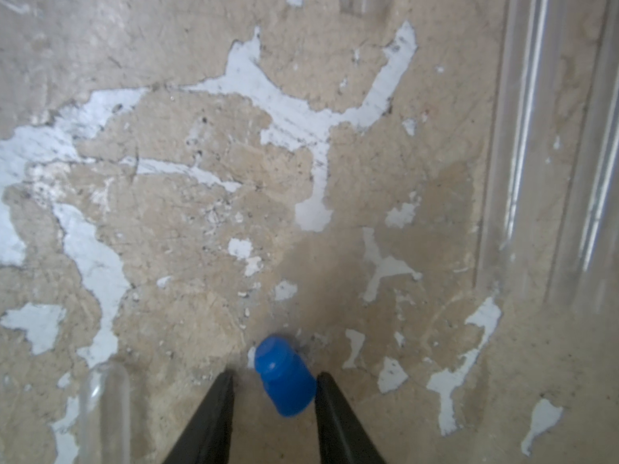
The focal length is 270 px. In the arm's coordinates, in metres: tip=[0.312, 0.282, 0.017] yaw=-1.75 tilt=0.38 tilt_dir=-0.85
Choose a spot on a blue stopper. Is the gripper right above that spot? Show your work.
Blue stopper: at (289, 381)
Where the gripper would land: (274, 389)
Error right in the image ≈ 0.003 m
Error up in the image ≈ 0.009 m
Image right, in the arm's axes = (cos(yaw), sin(yaw)) = (cos(-1.75), sin(-1.75)) = (-0.178, -0.984)
Image up, in the arm's axes = (-sin(yaw), cos(yaw)) = (0.984, -0.178)
Move = error right · image right + error up · image up = 0.003 · (-0.178, -0.984) + 0.009 · (0.984, -0.178) = (0.008, -0.005) m
Goal = tip + move = (0.312, 0.282) + (0.008, -0.005) = (0.320, 0.277) m
Length of the move = √(0.008² + (-0.005)²) = 0.009 m
Lined up (within 0.02 m)? 0.009 < 0.02, so yes
